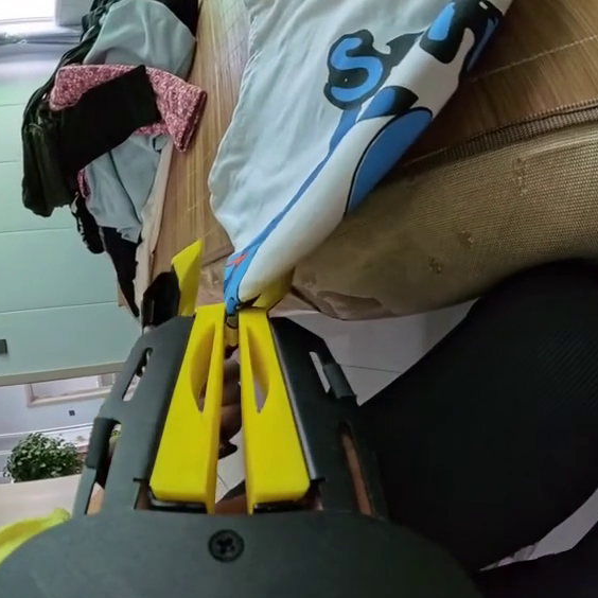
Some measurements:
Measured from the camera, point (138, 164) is 68 cm away.
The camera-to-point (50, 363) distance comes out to 156 cm.
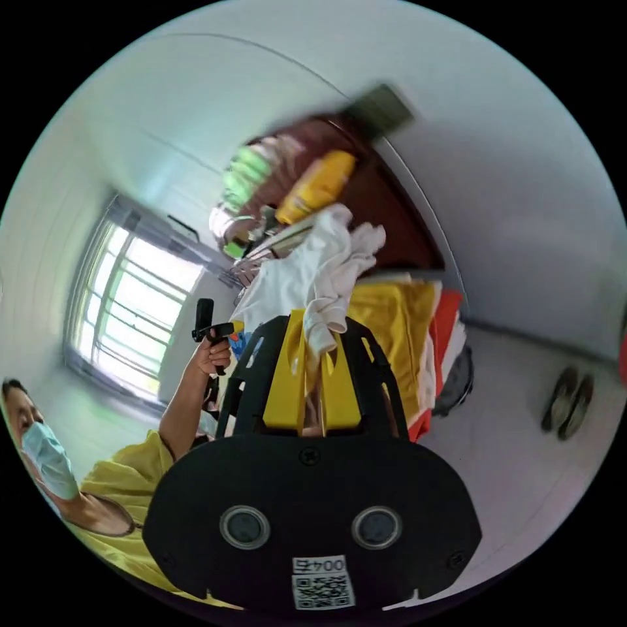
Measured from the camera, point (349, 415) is 6 cm away.
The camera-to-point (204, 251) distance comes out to 244 cm.
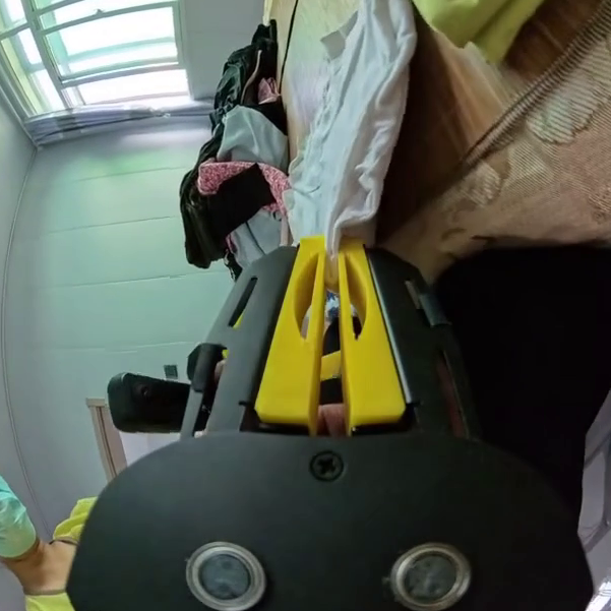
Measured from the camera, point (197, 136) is 265 cm away.
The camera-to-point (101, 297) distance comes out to 232 cm.
